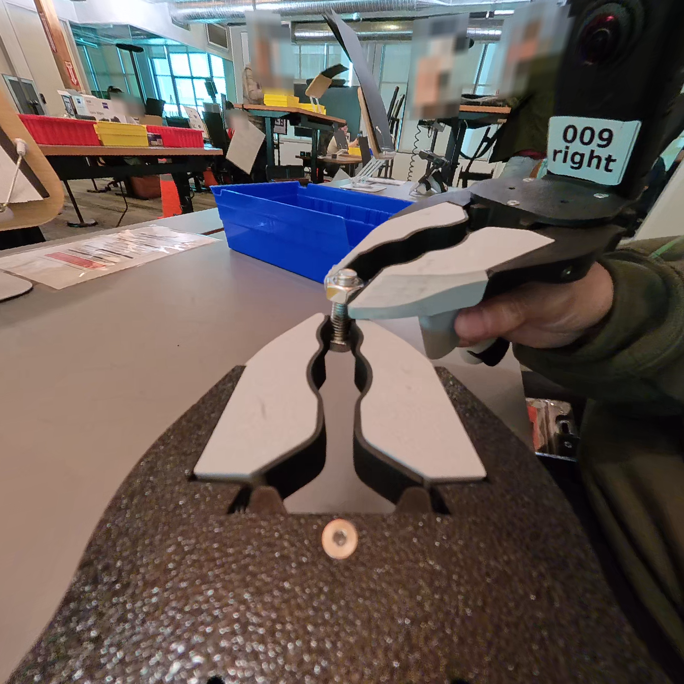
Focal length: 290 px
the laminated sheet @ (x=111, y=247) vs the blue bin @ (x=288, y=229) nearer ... the blue bin
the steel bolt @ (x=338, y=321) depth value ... 13 centimetres
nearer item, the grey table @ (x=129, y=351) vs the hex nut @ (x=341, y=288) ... the hex nut
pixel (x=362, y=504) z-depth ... 17 centimetres
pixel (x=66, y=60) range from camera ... 471 centimetres
